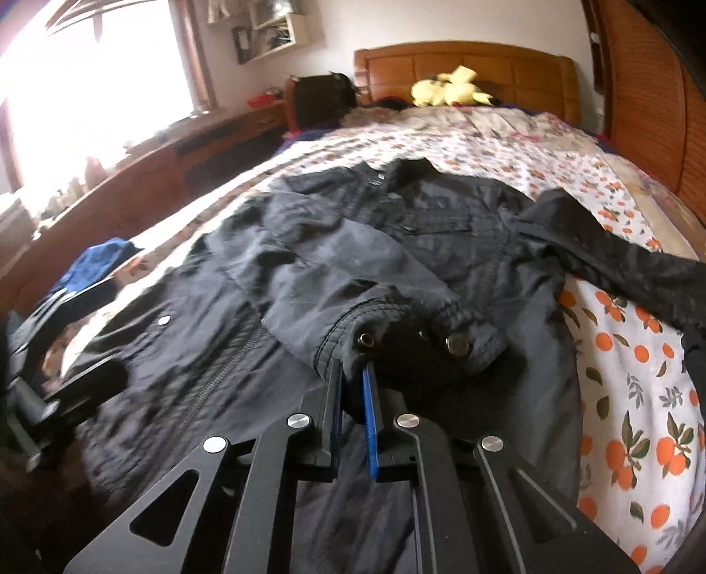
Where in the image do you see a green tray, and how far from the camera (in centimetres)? I can't spot any green tray.
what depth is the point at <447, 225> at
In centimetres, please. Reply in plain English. The camera sees the point at <447, 225> at a depth of 33 cm.
